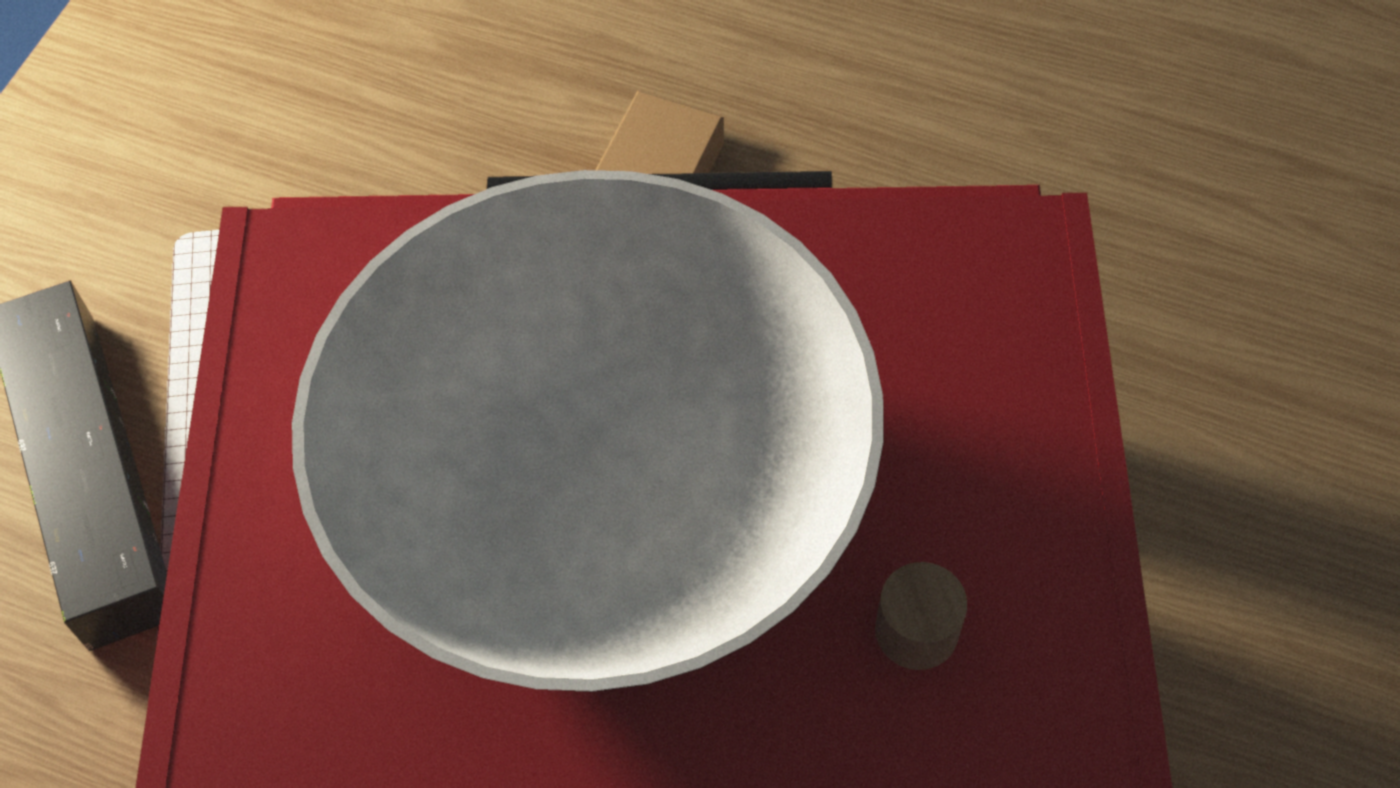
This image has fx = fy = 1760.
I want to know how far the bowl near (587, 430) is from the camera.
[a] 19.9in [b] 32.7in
[a] 19.9in
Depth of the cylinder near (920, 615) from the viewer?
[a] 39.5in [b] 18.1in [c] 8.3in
[b] 18.1in
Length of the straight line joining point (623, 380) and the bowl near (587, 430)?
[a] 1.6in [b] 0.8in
[b] 0.8in
